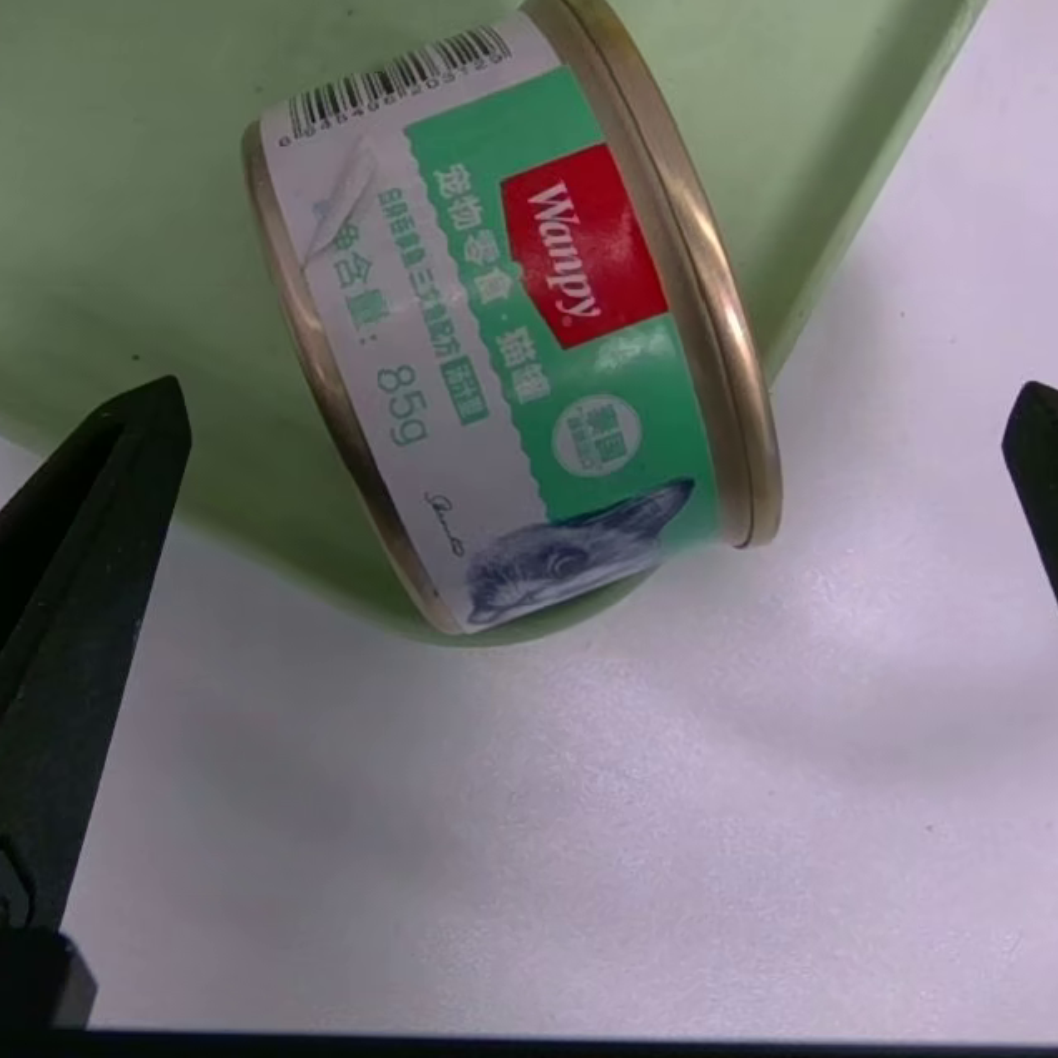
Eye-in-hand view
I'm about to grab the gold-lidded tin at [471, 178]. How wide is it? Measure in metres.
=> around 0.039 metres
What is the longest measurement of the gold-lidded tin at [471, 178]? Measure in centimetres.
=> around 5.7 centimetres
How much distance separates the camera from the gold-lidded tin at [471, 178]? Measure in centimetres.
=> around 9.6 centimetres
